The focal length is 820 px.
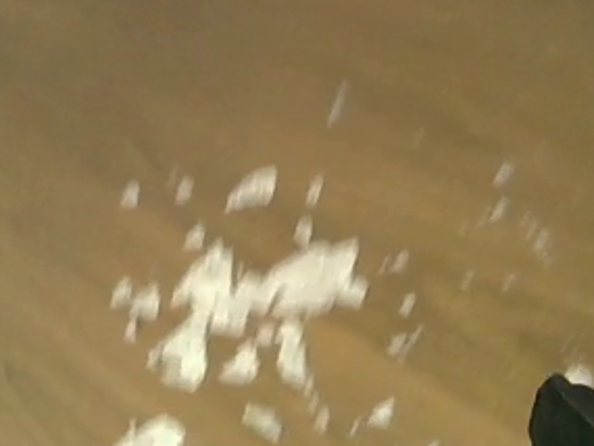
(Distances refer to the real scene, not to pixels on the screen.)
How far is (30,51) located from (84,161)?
0.355 ft

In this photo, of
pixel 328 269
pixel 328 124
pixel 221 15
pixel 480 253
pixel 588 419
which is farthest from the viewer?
pixel 221 15

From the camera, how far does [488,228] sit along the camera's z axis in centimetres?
32.1

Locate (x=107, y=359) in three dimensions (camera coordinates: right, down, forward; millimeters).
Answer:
(-89, 64, 383)

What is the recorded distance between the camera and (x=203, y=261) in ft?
1.24

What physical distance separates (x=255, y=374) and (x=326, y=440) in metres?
0.04

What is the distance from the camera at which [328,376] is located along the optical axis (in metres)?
0.33

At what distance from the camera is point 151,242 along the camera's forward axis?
0.40 metres

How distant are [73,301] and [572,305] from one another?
0.23 meters

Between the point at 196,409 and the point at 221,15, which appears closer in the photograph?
the point at 196,409

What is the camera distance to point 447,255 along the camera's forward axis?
32.5 centimetres

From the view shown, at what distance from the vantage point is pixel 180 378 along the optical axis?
361mm

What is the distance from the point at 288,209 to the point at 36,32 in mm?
239

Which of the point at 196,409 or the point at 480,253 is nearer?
the point at 480,253

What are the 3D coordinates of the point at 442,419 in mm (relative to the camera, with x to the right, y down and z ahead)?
(51, 70, 305)

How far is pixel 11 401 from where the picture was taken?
1.317 ft

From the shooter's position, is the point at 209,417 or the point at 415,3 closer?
the point at 209,417

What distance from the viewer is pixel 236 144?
1.288 ft

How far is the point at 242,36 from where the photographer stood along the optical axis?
41.5 centimetres

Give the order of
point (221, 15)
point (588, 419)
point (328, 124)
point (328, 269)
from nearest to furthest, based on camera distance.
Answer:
point (588, 419) < point (328, 269) < point (328, 124) < point (221, 15)

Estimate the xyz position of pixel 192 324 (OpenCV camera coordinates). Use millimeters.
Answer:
(-47, 45, 368)

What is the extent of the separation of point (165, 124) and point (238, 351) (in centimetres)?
13.2
